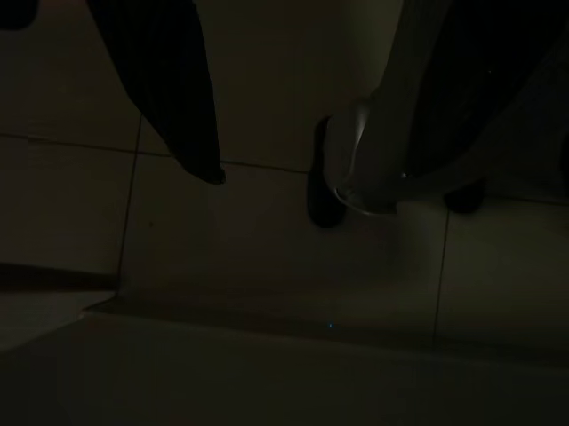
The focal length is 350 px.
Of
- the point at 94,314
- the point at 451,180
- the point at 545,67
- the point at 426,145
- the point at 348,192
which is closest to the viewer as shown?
the point at 545,67

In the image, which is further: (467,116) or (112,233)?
(112,233)

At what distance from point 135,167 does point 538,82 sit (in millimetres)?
677

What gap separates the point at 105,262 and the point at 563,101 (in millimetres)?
697

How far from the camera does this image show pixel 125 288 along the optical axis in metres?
0.650

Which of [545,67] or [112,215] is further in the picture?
[112,215]

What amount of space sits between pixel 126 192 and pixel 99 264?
143 mm

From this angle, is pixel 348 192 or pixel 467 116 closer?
pixel 467 116

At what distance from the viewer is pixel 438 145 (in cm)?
9.0

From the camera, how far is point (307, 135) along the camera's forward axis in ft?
2.102

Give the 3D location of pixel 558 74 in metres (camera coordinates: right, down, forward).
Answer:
(0.050, -0.026, 0.064)

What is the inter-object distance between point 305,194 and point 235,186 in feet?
0.423

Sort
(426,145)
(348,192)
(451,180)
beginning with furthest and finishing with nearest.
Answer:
(348,192) → (451,180) → (426,145)

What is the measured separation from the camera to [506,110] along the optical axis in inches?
2.61

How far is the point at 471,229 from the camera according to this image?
2.063 feet

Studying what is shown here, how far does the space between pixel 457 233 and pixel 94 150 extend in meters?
0.685

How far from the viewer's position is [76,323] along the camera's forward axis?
498mm

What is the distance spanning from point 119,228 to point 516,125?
67.2cm

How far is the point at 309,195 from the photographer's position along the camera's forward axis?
2.078 feet

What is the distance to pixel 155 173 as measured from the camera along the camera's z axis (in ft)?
2.135

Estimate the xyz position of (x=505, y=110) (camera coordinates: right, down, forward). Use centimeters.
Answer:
(4.2, -2.1, 6.6)

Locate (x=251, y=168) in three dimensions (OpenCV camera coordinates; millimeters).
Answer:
(-61, -93, 644)

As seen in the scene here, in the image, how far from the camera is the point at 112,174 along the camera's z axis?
65.0 cm
